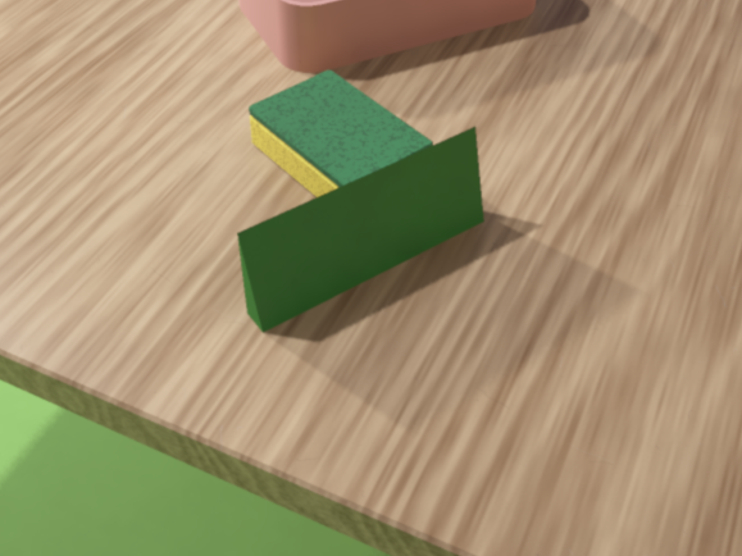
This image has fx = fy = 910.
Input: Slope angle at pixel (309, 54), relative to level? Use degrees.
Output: 90
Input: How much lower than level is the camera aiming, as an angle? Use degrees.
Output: 46
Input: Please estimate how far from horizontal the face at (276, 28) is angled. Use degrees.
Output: 90
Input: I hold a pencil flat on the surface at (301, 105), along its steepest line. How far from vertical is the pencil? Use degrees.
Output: 90
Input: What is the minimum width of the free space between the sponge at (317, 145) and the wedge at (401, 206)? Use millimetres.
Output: 24
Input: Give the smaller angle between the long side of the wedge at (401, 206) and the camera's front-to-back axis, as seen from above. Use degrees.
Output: 54
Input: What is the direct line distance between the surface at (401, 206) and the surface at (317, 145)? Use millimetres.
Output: 73
